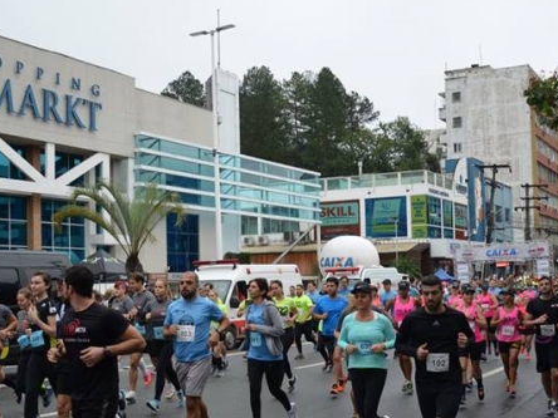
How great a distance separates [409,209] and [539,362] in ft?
152

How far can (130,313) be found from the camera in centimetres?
1203

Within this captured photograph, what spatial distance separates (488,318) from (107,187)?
18.1 m

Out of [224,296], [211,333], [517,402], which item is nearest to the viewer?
[211,333]

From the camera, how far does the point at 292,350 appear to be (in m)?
20.5

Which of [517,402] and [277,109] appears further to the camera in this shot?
[277,109]

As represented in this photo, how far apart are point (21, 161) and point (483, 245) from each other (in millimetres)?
28320

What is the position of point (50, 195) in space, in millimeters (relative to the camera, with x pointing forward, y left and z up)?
(32980, 9807, 602)

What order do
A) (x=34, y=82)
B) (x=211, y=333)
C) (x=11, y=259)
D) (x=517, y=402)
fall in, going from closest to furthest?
(x=211, y=333) < (x=517, y=402) < (x=11, y=259) < (x=34, y=82)

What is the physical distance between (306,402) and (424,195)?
46474mm

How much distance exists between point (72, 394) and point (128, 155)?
106 ft

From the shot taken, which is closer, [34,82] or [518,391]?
[518,391]

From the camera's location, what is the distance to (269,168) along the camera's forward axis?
4641 cm

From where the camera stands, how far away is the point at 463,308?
1442 centimetres

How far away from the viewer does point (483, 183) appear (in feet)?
231

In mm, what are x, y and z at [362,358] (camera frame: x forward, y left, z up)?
(7975, -854, -1535)

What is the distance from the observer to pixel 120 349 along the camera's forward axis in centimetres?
531

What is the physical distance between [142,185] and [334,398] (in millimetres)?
25710

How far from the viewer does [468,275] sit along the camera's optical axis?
41041 mm

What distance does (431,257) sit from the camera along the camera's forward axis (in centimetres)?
5789

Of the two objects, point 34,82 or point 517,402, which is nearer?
point 517,402

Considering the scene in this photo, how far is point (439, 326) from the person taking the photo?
22.6ft

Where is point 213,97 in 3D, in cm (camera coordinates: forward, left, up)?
(4219, 358, 603)
